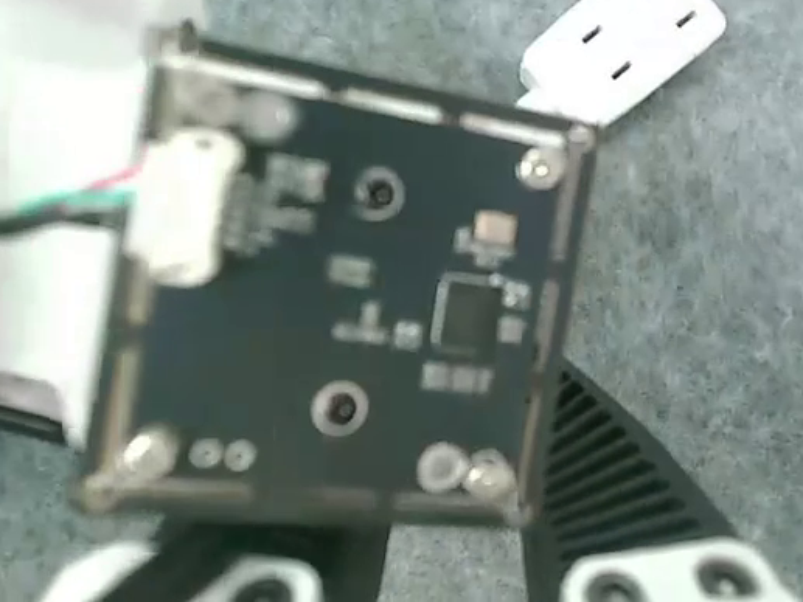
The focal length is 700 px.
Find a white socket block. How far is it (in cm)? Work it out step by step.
Position in the image: (622, 34)
Opposite edges: (577, 4), (650, 95)
Size in pixels = sqrt((650 - 577)^2 + (95 - 4)^2) = 117 px
True size ≈ 3.1 cm
Distance = focal length * true size / size in pixels = 700 * 3.1 / 117 = 18.5 cm
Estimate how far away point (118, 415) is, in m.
0.063
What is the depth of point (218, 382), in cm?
6.5
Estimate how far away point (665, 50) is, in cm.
18.9
